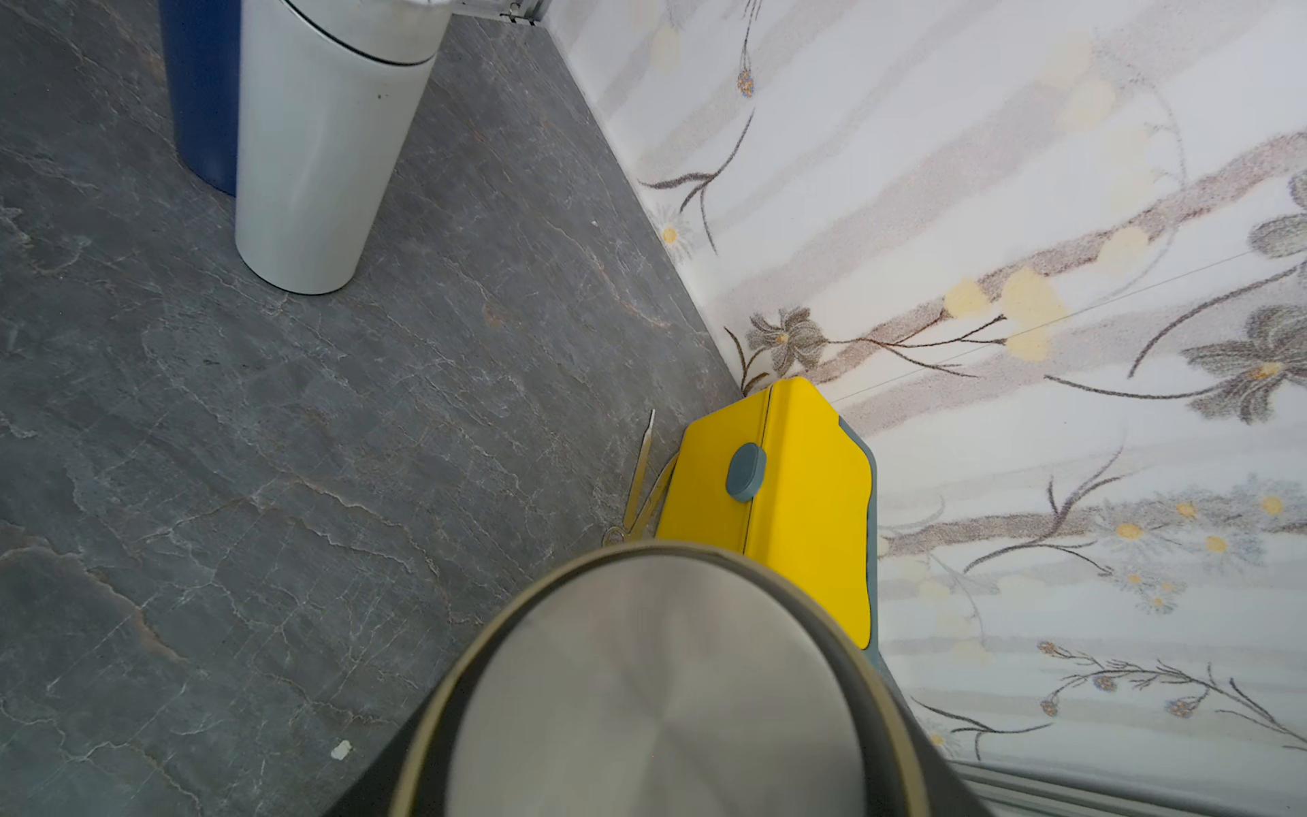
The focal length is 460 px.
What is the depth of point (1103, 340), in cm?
41.5
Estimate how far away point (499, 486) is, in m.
0.345
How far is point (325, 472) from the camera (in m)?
0.276
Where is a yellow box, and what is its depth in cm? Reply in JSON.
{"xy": [805, 525], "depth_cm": 34.8}
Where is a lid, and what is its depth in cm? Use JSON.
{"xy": [388, 29], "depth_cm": 16.2}
